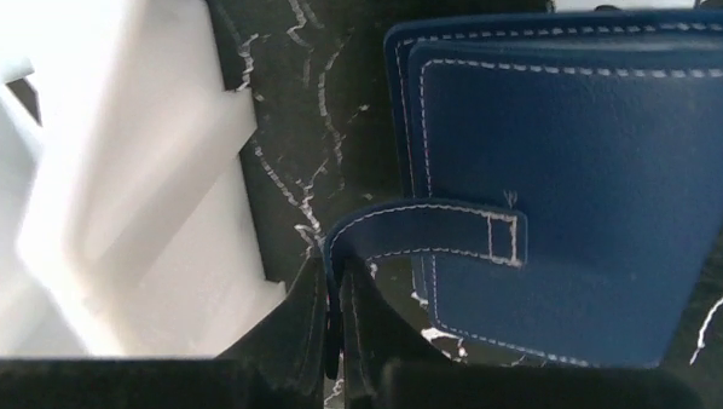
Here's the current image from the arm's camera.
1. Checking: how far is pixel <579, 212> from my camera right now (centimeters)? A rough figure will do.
About 12 centimeters.
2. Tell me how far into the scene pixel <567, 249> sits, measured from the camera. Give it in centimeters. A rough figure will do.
About 13 centimeters.
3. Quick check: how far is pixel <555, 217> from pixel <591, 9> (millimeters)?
About 46 millimeters.
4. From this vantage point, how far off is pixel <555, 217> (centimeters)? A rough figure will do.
About 12 centimeters.
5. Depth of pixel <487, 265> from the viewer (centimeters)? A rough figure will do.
About 14 centimeters.
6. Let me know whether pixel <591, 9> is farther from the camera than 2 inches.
Yes.
